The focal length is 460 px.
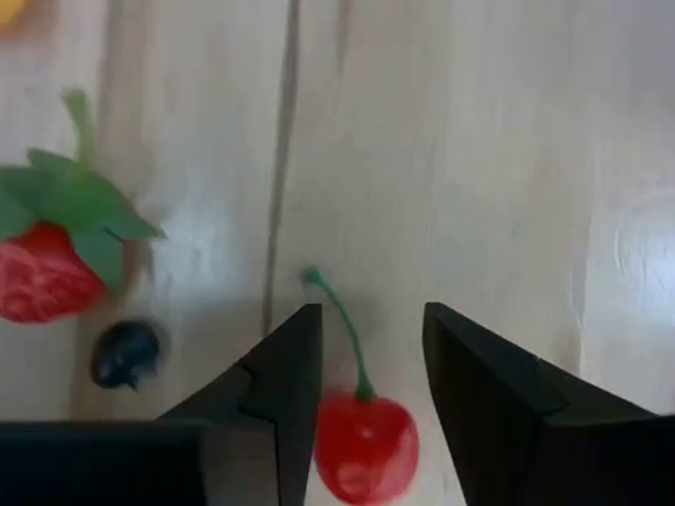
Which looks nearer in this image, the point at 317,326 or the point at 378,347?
the point at 317,326

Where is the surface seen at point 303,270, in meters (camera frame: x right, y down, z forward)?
(-0.008, 0.004, 0.113)

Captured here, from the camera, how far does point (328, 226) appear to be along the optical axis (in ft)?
0.374

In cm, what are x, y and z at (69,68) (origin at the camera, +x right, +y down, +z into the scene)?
(-6.2, -4.3, 10.5)

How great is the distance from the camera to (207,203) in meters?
0.110

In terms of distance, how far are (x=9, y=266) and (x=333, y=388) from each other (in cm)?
7.3

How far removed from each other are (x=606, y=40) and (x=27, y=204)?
0.147 m

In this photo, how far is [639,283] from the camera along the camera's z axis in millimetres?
127

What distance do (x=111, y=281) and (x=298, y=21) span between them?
0.249ft

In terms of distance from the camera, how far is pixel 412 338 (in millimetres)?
117

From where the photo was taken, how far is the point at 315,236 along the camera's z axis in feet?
0.372

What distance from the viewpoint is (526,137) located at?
0.401 feet

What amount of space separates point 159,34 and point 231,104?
2.3 cm

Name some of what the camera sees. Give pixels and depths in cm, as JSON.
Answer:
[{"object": "red cherry", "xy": [366, 449], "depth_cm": 9.5}, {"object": "strawberry", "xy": [10, 267], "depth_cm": 7.8}, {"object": "dark berry", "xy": [125, 356], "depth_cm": 9.7}]

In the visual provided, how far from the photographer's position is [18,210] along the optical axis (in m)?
0.079

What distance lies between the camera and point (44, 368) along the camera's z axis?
0.104 m

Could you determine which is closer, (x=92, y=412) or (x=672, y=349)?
(x=92, y=412)
